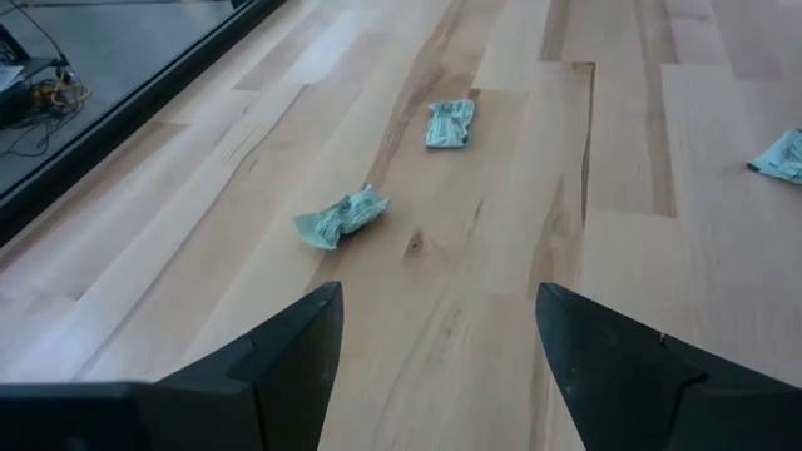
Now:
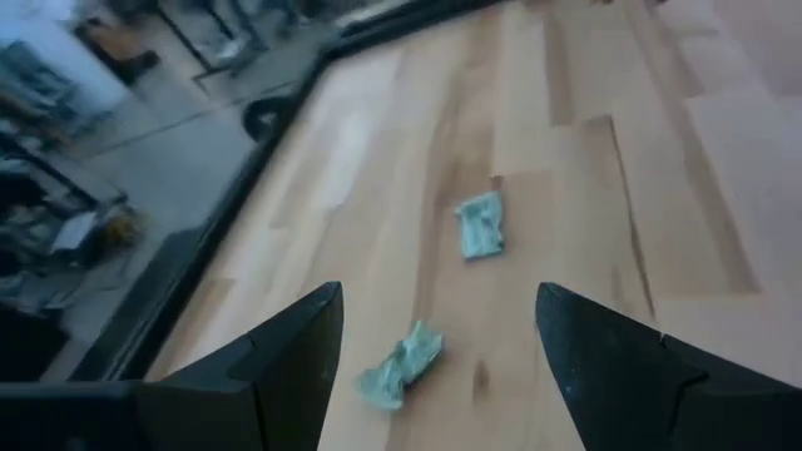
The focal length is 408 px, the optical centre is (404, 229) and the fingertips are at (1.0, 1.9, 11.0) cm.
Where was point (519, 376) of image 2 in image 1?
[451, 248]
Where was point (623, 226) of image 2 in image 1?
[579, 149]
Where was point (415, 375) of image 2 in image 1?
[354, 227]
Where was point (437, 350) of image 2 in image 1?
[381, 210]
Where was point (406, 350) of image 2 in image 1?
[351, 204]
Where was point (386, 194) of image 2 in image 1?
[364, 82]
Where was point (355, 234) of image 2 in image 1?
[324, 108]
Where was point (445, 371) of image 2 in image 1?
[384, 228]
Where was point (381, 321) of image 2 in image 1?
[333, 176]
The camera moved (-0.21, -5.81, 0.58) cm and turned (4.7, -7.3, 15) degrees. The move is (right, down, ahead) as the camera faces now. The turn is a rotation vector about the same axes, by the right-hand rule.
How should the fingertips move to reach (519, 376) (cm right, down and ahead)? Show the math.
In image 1: (451, 248)
Lens distortion: small
Without the rotation = (451, 248) rotated by (-4.7, 7.3, -15) degrees = (513, 262)
Shift in y = 262 - 376 = -114 px
Pixels from centre = 262 - 229 = 33 px
Depth = (focal length * move down - pixels from centre * move ahead) / shift = (408 * (-5.81) - 33 * 0.58) / (-114) = (-2370.48 - 19.14) / (-114) = -2389.62 / (-114) = 21.0 cm
Right of the camera = (x - centre x) * depth / focal length = (519 - 404) * 21.0 / 408 = 5.9 cm
Down from the camera = (y - centre y) * depth / focal length = (376 - 229) * 21.0 / 408 = 7.6 cm
From the fingertips = (right, down, depth) - fingertips = (5.9, 7.6, 21.0) - (1.0, 1.9, 11.0) = (4.9, 5.7, 10.0) cm
Between the fingers? no
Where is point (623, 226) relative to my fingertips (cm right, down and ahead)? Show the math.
In image 1: (579, 149)
Lens distortion: small
Without the rotation = (579, 149) rotated by (-4.7, 7.3, -15) degrees = (616, 128)
Shift in y = 128 - 226 = -98 px
Pixels from centre = 128 - 229 = -101 px
Depth = (focal length * move down - pixels from centre * move ahead) / shift = (408 * (-5.81) - (-101) * 0.58) / (-98) = (-2370.48 - (-58.58)) / (-98) = -2311.9 / (-98) = 23.6 cm
Right of the camera = (x - centre x) * depth / focal length = (623 - 404) * 23.6 / 408 = 12.7 cm
Down from the camera = (y - centre y) * depth / focal length = (226 - 229) * 23.6 / 408 = -0.2 cm
From the fingertips = (right, down, depth) - fingertips = (12.7, -0.2, 23.6) - (1.0, 1.9, 11.0) = (11.7, -2.1, 12.6) cm
Between the fingers? no
